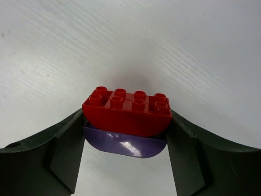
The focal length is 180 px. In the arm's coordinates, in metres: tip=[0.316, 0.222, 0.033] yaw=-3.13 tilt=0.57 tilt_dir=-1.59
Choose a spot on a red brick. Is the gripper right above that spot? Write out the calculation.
Red brick: pixel (125, 111)
Where the gripper would land: (124, 112)
Offset right in the image ≈ 0.000 m
Offset up in the image ≈ 0.016 m
Image right, in the arm's axes = (cos(yaw), sin(yaw)) = (cos(-3.13), sin(-3.13)) = (-1.000, -0.012)
Image up, in the arm's axes = (-sin(yaw), cos(yaw)) = (0.012, -1.000)
Move = offset right · image right + offset up · image up = 0.000 · (-1.000, -0.012) + 0.016 · (0.012, -1.000) = (0.000, -0.016) m
Goal = tip + move = (0.316, 0.222) + (0.000, -0.016) = (0.316, 0.206) m
Distance to move = √(0.000² + (-0.016)²) = 0.016 m
Lined up (within 0.02 m)? 0.016 < 0.02, so yes
